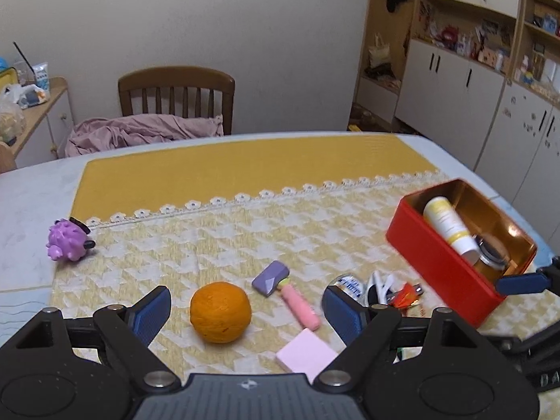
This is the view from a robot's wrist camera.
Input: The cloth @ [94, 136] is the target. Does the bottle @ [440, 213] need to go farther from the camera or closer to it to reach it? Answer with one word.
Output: Farther.
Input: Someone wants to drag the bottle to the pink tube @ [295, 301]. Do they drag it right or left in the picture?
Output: Left.
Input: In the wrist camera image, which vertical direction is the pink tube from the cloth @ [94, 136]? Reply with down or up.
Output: Down.
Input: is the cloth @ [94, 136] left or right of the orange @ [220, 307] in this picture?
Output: Left.
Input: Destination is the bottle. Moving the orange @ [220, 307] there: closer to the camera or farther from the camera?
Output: Farther.
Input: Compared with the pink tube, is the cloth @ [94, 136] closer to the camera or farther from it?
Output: Farther.
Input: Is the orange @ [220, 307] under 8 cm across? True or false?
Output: True.
